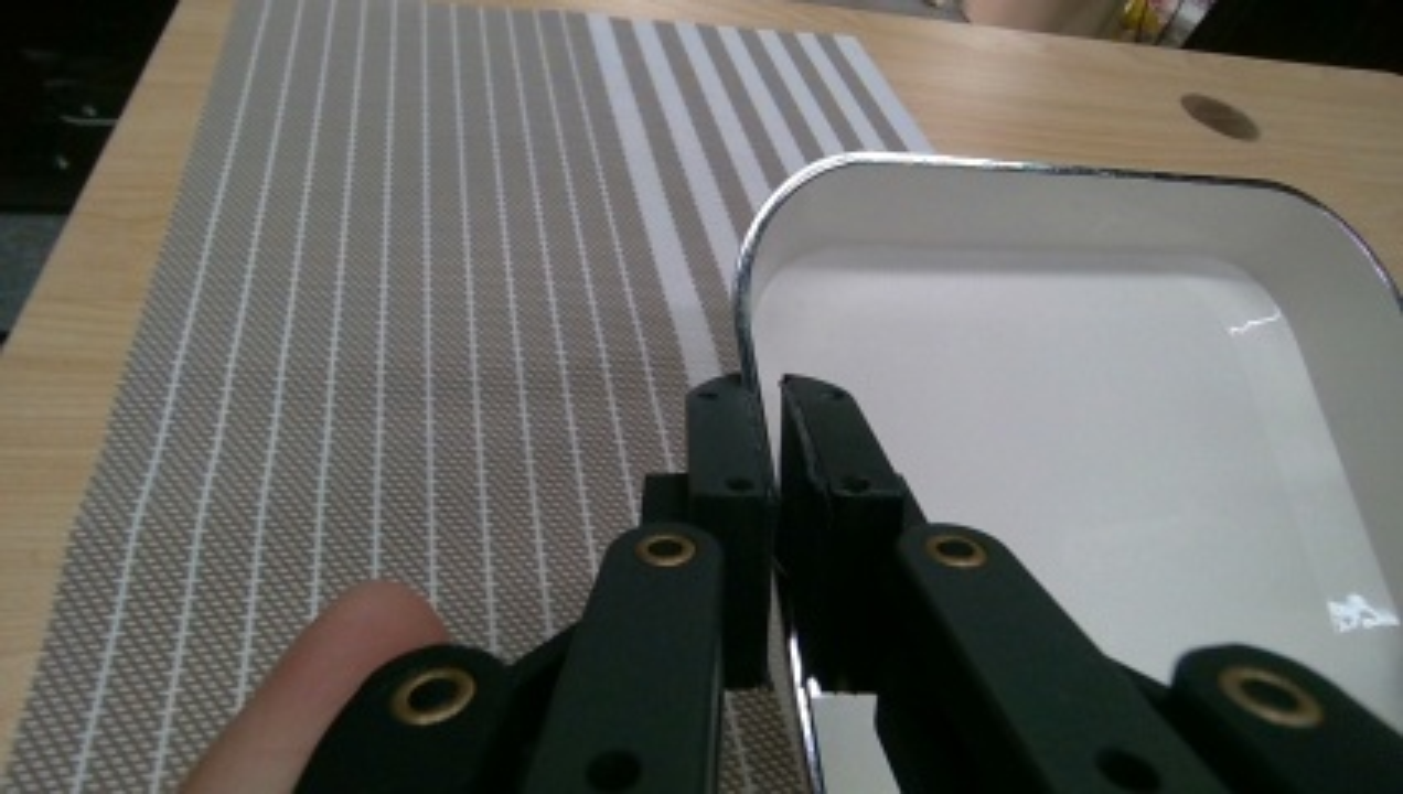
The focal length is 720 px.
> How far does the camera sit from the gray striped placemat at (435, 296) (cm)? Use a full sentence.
The gray striped placemat at (435, 296) sits 22.1 centimeters from the camera.
